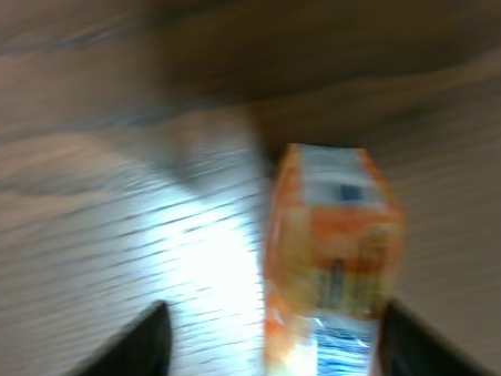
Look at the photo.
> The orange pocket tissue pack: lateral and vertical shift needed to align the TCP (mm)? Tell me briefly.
Shift it 17 millimeters to the right and 32 millimeters up.
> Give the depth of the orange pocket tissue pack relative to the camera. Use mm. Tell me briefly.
Roughly 83 millimeters.
